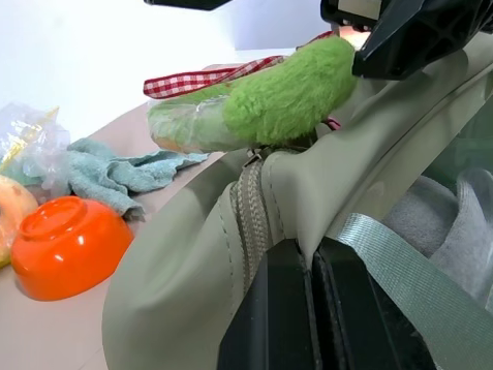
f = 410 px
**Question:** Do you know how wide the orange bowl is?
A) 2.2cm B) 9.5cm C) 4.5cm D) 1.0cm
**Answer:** B) 9.5cm

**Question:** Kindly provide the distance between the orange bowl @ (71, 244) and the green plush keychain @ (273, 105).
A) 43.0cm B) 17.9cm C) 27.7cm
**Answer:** C) 27.7cm

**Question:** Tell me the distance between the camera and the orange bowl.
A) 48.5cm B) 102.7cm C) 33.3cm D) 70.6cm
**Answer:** C) 33.3cm

